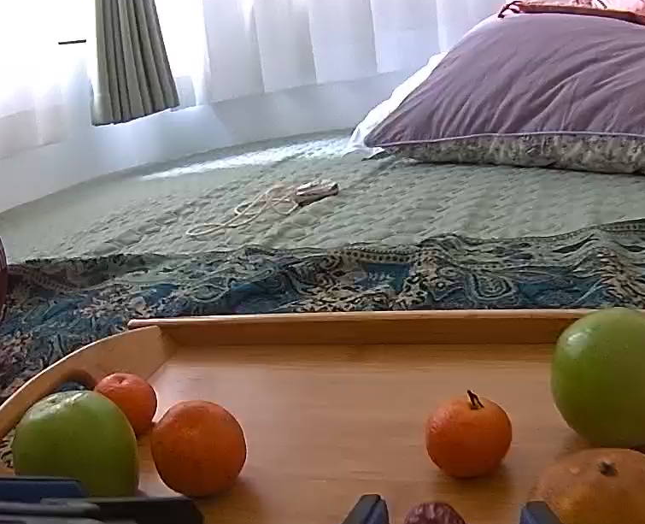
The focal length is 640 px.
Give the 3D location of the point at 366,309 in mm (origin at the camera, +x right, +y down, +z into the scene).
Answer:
(29, 31, 423)

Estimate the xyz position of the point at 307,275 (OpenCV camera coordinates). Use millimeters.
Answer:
(-11, 10, 498)

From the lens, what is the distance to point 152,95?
168.0 centimetres

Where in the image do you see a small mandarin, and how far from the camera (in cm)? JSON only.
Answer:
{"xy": [469, 432], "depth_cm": 22.5}

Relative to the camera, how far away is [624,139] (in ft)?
2.454

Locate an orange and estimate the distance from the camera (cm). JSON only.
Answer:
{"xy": [614, 501], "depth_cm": 14.8}

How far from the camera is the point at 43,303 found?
24.01 inches

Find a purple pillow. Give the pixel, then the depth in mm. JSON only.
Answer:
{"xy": [593, 99], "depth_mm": 791}

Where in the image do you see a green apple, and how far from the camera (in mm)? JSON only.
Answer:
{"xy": [620, 377], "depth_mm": 213}

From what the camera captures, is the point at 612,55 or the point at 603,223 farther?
the point at 612,55

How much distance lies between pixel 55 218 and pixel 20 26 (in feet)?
2.028

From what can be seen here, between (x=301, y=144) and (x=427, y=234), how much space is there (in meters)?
0.939

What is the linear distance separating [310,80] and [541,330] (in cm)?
144.3

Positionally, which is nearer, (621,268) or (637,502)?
(637,502)

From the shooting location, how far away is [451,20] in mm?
1490

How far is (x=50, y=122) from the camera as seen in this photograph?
153.5cm

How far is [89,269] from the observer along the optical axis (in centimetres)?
65.0

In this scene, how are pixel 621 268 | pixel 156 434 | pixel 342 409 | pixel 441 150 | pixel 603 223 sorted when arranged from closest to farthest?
pixel 156 434 → pixel 342 409 → pixel 621 268 → pixel 603 223 → pixel 441 150

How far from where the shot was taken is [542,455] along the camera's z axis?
236 mm

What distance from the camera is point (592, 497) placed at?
0.151 m

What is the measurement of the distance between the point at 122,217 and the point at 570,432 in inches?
35.37
